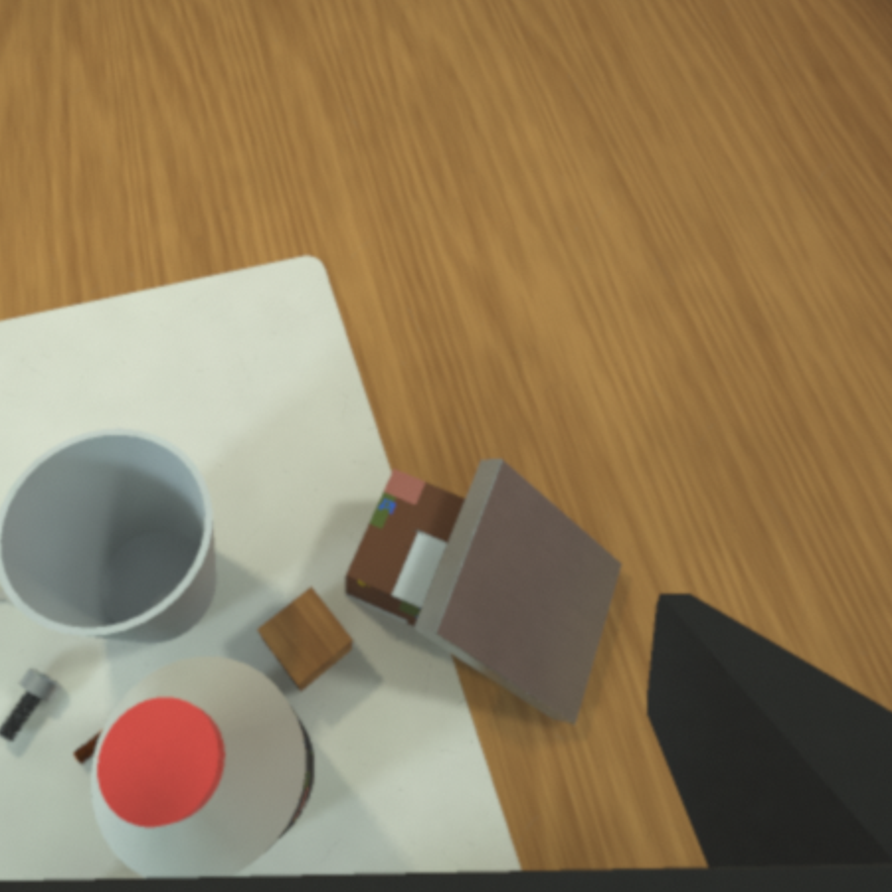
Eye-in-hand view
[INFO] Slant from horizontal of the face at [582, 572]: 39°
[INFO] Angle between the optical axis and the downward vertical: 24°
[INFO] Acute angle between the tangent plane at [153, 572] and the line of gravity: 90°
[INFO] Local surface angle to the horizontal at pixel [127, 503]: 83°
